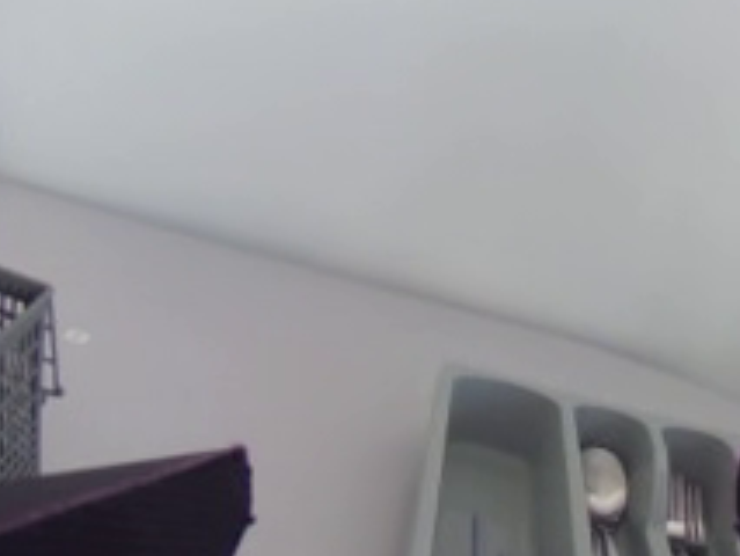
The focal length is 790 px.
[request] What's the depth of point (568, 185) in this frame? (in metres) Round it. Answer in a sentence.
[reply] The camera is separated from point (568, 185) by 0.76 m.
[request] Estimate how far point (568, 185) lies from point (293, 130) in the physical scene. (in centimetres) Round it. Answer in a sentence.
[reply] The real-world distance between point (293, 130) and point (568, 185) is approximately 28 cm.
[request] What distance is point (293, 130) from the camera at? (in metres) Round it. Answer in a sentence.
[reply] The camera is separated from point (293, 130) by 0.78 m.
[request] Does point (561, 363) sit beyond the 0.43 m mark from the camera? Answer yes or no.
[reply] yes
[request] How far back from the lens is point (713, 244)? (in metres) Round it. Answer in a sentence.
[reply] Point (713, 244) is at a depth of 0.76 m.
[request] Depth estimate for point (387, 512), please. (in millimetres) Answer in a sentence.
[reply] The depth of point (387, 512) is 460 mm.
